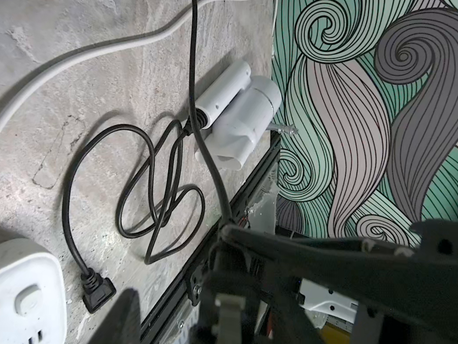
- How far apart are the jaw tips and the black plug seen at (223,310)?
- 0.7 cm
